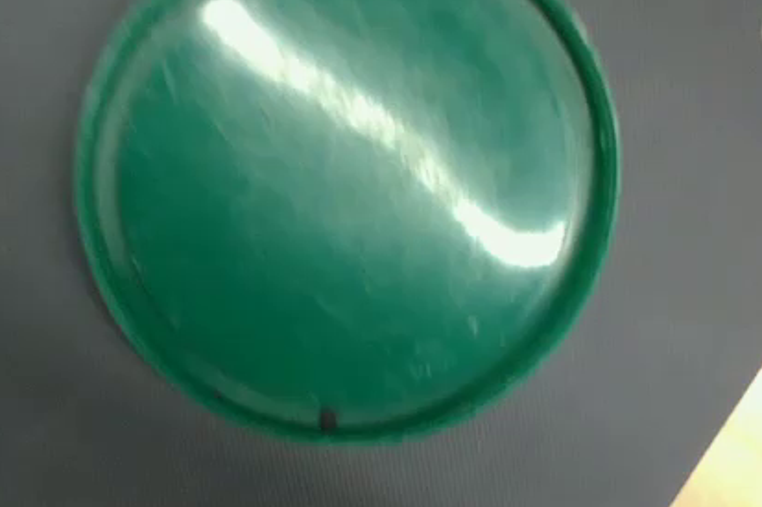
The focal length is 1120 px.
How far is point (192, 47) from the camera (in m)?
0.181
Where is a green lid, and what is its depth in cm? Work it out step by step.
Location: (345, 181)
Edges: (74, 191), (617, 191)
Size in the image = 617 - 74 = 543 px
Physical size ≈ 8.9 cm
Depth = focal length · physical size / size in the image = 1120 · 8.9 / 543 = 18.4 cm
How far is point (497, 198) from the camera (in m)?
0.190
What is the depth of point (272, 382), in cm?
19.2
